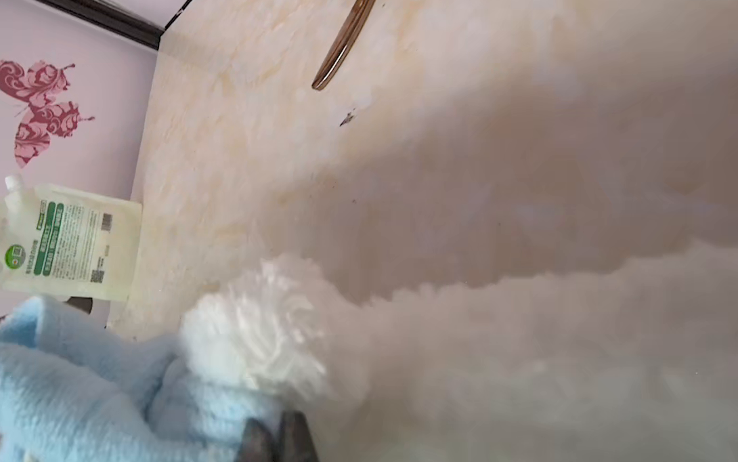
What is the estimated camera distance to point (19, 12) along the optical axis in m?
0.63

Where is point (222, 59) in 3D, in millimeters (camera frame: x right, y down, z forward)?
(-177, -193, 509)

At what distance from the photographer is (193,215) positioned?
1.616 feet

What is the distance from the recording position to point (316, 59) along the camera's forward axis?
1.194ft

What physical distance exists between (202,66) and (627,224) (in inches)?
20.35

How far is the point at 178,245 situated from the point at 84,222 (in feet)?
0.59

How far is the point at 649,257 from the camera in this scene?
18.9cm

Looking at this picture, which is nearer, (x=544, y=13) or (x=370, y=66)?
(x=544, y=13)

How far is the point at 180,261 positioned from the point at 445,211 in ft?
1.17

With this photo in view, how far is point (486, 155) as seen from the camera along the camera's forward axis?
240 mm

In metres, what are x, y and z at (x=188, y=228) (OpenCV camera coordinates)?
(-0.209, -0.002, 0.498)

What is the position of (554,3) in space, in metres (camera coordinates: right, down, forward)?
(0.085, -0.101, 0.227)

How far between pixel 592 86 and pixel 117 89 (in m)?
0.79

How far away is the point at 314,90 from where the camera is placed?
35.9 centimetres

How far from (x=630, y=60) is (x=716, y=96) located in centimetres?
3.2

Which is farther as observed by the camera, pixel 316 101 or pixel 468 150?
pixel 316 101

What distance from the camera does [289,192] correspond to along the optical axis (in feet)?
1.18

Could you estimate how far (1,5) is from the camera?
24.13 inches

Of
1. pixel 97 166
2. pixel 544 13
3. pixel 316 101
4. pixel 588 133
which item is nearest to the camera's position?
pixel 588 133

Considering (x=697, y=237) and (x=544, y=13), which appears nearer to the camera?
(x=697, y=237)

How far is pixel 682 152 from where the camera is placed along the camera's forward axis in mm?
186

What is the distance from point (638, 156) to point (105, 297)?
61.4 cm

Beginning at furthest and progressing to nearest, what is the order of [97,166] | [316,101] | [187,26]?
1. [97,166]
2. [187,26]
3. [316,101]
